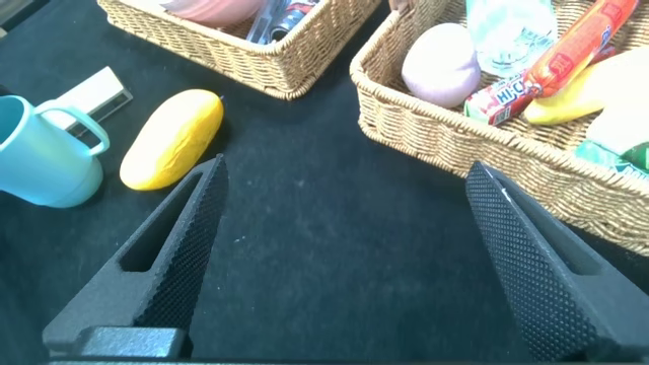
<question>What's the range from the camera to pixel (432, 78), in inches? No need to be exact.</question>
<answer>around 11 in</answer>
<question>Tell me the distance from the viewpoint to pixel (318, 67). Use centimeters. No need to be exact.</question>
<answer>around 35 cm</answer>
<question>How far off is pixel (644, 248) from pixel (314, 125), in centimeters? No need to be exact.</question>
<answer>around 26 cm</answer>
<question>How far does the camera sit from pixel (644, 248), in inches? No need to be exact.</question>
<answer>around 8 in</answer>
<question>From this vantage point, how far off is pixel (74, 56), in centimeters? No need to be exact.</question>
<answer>around 48 cm</answer>
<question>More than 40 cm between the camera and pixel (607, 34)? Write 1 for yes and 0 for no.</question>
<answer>0</answer>
